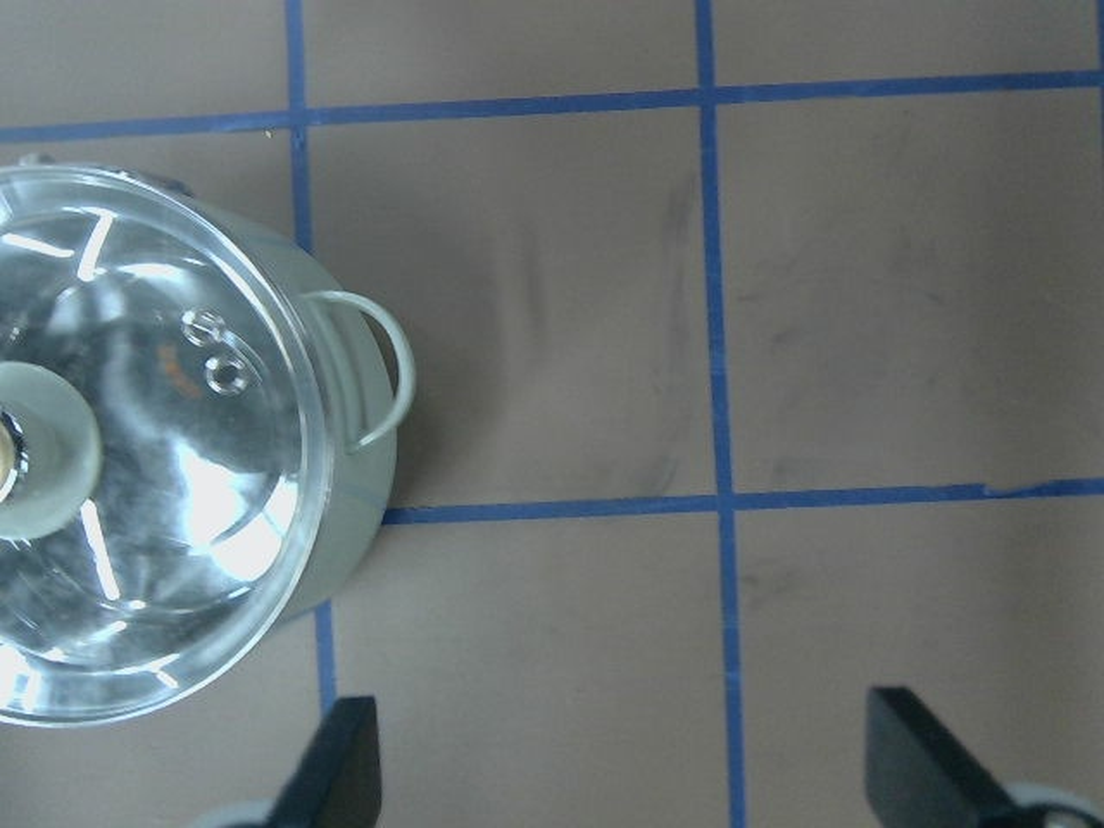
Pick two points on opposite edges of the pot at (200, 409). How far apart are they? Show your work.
True span ≈ 21.2 cm
Edge pixels: (206, 683), (207, 206)
Span in pixels = √((207 − 206)² + (683 − 206)²) = 477 px
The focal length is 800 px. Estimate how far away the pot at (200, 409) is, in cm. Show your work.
Depth = focal length × true span / span in pixels = 800 × 21.2 / 477 = 35.6 cm
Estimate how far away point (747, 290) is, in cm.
47.0
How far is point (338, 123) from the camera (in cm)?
47.0
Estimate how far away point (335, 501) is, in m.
0.38
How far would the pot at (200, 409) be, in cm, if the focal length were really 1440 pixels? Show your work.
Depth = focal length × true span / span in pixels = 1440 × 21.2 / 477 = 64.0 cm
